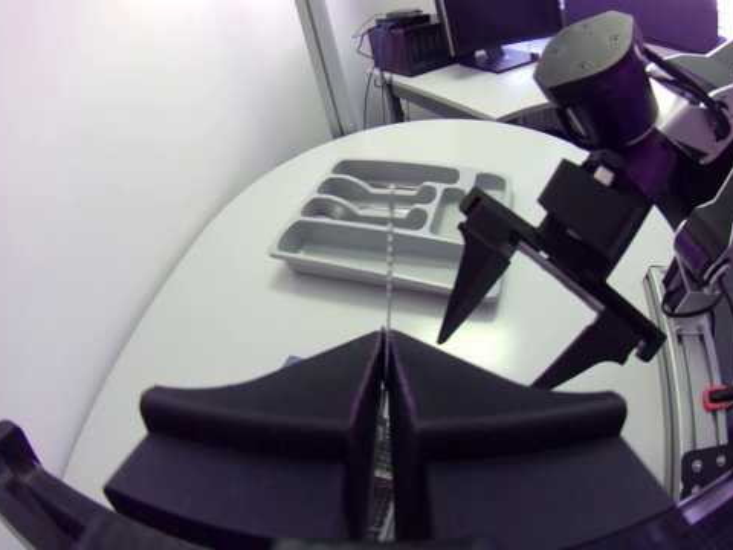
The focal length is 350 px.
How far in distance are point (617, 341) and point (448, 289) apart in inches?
11.48

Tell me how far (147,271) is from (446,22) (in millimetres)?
1112

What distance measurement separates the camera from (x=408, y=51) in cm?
106.5

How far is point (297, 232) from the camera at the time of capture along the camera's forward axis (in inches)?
23.21

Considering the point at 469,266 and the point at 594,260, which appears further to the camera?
the point at 469,266

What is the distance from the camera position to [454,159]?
0.711 metres

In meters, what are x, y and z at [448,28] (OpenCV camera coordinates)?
(0.259, -0.801, 0.897)

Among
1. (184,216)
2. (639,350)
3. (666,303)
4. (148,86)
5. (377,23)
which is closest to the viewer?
(639,350)

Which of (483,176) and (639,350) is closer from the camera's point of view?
(639,350)

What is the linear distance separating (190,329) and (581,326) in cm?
61.4

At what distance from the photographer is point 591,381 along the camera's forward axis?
1.127ft

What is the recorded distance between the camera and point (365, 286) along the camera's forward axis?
529 millimetres

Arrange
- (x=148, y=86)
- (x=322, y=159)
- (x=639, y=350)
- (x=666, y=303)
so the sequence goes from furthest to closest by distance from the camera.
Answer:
(x=322, y=159) → (x=148, y=86) → (x=666, y=303) → (x=639, y=350)

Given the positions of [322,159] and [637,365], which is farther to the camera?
[322,159]

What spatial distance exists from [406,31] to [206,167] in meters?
0.850

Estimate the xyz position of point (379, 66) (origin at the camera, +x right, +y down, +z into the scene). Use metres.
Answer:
(0.044, -0.838, 1.216)

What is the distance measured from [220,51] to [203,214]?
1.410ft

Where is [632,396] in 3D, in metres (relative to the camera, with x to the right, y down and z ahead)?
(0.319, 0.156, 0.311)

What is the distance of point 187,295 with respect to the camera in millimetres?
609

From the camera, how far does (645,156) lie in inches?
5.71

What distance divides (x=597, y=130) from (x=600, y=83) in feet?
0.109

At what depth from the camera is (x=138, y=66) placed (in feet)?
1.634

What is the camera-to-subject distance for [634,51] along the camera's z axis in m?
0.103
